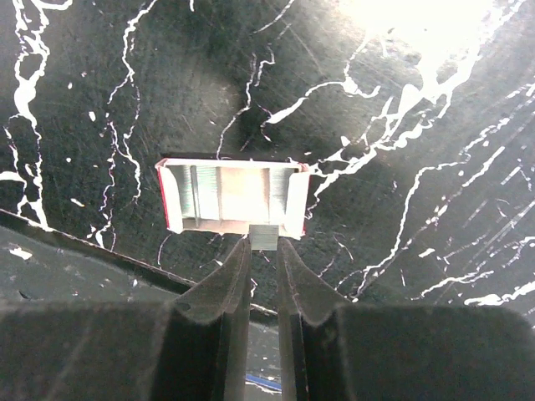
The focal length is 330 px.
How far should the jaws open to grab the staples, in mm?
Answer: 13
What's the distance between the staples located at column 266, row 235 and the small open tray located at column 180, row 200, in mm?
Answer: 51
